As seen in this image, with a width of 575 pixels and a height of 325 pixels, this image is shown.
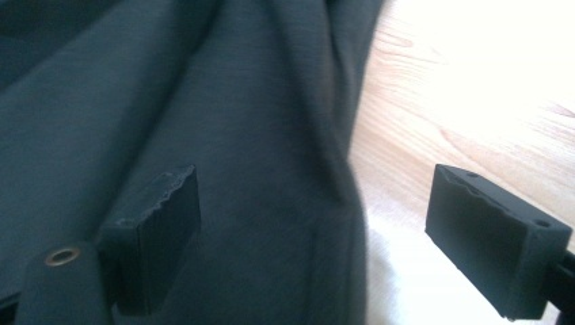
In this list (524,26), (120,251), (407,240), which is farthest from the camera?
(524,26)

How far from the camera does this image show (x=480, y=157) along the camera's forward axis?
0.151 m

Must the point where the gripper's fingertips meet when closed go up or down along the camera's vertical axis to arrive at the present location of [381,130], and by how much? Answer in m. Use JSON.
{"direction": "up", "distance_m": 0.026}

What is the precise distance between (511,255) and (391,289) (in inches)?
2.74

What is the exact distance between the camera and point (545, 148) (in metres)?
0.152

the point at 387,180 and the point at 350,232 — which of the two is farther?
the point at 387,180

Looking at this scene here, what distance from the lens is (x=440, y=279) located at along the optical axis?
0.126 m

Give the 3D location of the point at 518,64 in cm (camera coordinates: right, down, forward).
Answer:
(14.2, -6.1, 17.8)

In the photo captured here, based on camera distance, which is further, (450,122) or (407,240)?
(450,122)

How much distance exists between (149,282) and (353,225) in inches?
3.33

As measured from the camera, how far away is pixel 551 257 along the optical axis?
0.061 m

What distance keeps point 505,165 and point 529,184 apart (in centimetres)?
1.3

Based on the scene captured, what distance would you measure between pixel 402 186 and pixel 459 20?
134 millimetres

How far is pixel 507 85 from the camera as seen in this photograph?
0.171 m

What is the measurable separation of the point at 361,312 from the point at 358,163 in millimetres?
71

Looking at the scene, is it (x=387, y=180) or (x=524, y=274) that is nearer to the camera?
(x=524, y=274)

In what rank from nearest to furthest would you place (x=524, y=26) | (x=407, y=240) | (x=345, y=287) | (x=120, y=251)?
1. (x=120, y=251)
2. (x=345, y=287)
3. (x=407, y=240)
4. (x=524, y=26)

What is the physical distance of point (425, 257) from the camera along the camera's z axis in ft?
0.426

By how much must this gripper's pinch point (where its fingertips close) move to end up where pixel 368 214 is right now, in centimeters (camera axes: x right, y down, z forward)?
(2.9, 1.6, 2.5)

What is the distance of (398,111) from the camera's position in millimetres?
166

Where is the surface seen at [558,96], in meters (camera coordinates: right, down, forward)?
(0.154, -0.038, 0.166)

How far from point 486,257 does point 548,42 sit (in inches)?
7.55

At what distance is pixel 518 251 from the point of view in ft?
0.205

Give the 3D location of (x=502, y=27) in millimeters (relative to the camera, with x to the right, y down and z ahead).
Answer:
(143, -90, 193)

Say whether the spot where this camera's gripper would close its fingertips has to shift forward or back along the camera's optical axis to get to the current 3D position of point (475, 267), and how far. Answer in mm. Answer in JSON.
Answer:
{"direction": "back", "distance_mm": 38}

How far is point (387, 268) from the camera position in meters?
0.128

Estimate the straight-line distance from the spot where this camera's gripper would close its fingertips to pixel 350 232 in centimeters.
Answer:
2.9
